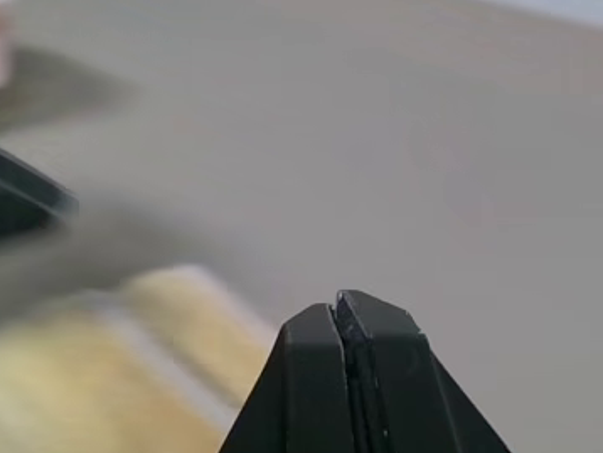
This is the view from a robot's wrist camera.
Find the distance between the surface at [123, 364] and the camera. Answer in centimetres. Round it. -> 23 centimetres
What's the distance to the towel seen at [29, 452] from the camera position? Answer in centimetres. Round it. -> 19 centimetres
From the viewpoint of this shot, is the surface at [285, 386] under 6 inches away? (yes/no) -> yes
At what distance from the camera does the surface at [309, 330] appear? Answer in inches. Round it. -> 3 inches
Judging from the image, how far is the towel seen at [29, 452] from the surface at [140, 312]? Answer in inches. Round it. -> 3 inches
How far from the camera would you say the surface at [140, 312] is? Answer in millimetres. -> 250 millimetres
